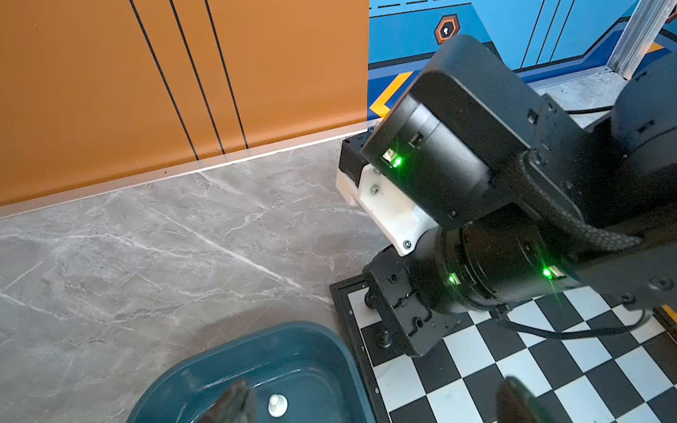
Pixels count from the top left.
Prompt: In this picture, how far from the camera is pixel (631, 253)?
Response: Looks like 0.105 metres.

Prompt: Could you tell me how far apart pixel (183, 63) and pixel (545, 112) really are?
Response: 0.438 metres or so.

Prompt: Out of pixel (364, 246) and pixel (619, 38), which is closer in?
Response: Pixel (364, 246), by the look of it.

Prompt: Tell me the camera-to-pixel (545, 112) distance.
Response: It's about 0.139 metres away.

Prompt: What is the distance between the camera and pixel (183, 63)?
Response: Roughly 0.450 metres.

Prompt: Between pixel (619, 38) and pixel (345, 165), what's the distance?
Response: 0.762 metres

